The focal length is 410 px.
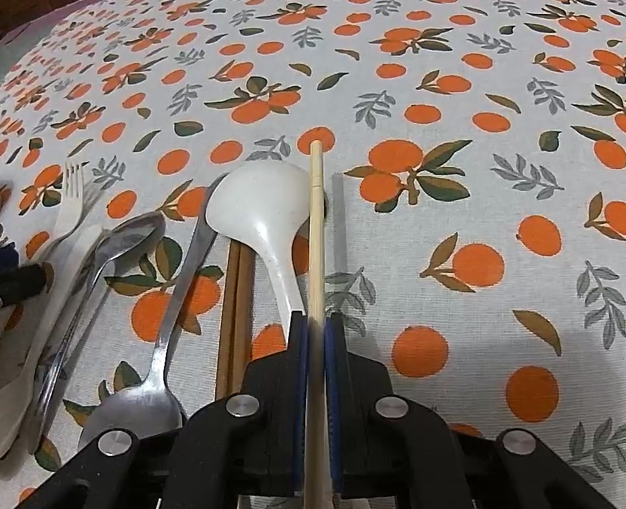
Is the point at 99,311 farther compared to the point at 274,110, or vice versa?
the point at 274,110

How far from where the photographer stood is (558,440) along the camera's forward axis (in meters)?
0.114

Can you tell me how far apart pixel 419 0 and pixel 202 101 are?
0.214 meters

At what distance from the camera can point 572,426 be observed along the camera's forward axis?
0.376 feet

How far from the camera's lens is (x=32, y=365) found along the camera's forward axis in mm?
168

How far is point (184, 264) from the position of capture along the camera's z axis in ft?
0.607

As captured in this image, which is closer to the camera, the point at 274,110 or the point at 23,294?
the point at 23,294

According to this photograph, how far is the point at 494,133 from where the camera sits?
0.647 ft

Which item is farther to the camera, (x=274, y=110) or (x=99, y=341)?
(x=274, y=110)

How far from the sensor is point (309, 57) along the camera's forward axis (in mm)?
272

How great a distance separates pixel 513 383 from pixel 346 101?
180 mm

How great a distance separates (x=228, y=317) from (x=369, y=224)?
0.073m

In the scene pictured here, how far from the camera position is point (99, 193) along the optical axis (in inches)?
9.09

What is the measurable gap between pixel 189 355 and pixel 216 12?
36.0cm

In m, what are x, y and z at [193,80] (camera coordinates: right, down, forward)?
(-0.093, -0.133, 0.286)

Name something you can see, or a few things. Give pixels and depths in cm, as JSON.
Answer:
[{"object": "pale bamboo chopstick", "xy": [315, 242], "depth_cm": 14.6}, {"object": "tablecloth", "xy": [584, 176], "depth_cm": 17.1}, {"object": "ladle spoon", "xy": [262, 203], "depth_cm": 17.6}]

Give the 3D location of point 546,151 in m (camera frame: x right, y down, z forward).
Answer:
(0.122, -0.052, 0.184)

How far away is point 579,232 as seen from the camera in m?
0.155
